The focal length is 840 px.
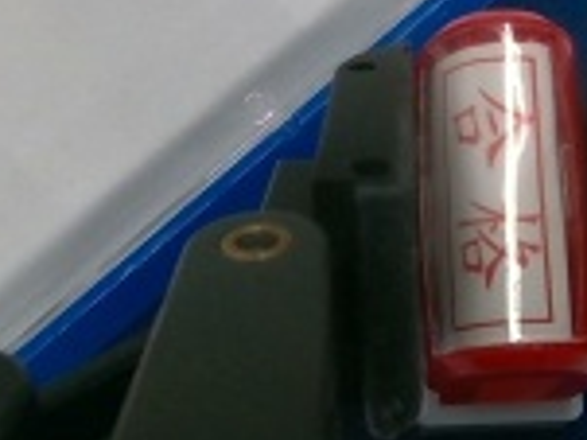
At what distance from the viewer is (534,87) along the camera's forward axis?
0.101 meters

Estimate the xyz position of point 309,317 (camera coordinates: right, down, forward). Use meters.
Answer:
(0.002, 0.008, 0.071)

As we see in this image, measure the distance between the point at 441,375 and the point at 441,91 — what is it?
0.036 m

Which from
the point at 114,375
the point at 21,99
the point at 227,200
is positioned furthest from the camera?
the point at 21,99

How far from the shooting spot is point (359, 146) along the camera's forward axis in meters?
0.090

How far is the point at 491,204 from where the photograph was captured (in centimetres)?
9.9

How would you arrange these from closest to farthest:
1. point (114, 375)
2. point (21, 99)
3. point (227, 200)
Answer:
point (114, 375) < point (227, 200) < point (21, 99)

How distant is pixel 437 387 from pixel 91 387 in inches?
1.59

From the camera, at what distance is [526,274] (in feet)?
0.314

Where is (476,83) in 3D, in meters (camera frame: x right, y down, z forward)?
(0.023, -0.017, 0.103)

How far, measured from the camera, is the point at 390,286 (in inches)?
3.39

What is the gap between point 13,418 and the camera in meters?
0.066

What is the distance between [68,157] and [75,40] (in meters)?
0.025

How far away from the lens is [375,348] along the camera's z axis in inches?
3.51

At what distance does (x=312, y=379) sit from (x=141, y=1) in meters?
0.130

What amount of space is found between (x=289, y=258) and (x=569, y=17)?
94 millimetres

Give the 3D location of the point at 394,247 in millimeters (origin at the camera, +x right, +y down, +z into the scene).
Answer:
(10, 3, 85)

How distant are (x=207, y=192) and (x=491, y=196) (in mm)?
58

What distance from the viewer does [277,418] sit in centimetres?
6.1

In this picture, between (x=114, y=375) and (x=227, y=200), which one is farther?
(x=227, y=200)

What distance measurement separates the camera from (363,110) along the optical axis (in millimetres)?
97

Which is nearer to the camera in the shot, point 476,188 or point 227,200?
point 476,188
